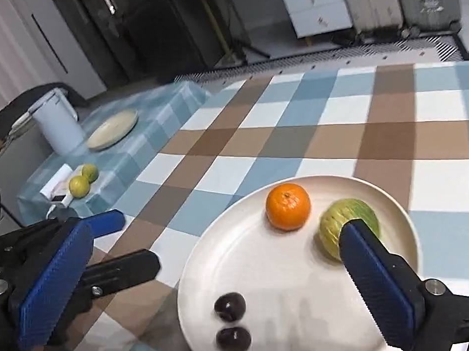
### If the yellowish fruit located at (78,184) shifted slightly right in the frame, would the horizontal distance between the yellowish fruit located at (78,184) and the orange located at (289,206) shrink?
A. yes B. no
A. yes

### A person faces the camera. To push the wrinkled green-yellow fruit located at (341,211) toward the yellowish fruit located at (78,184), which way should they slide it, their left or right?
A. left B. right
B. right

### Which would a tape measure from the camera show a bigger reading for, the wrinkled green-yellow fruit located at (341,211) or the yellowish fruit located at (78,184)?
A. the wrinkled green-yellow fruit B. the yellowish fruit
B. the yellowish fruit

